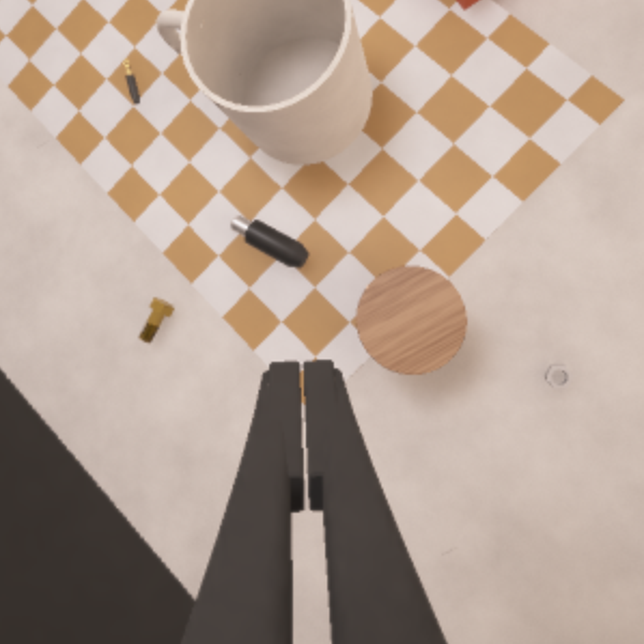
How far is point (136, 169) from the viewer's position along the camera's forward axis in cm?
40.9

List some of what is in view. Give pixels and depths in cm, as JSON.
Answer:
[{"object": "nut", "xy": [567, 375], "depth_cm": 35.7}, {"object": "cylinder", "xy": [412, 319], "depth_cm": 31.9}, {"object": "bolt", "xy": [156, 317], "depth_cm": 39.7}, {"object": "plug", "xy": [270, 242], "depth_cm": 37.4}, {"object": "mug", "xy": [276, 50], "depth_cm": 38.6}]

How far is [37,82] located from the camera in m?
0.424

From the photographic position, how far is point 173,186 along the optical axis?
0.404 metres

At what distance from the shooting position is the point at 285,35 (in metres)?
0.376

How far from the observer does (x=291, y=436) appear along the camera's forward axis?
11.2 cm

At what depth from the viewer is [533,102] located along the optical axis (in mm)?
362
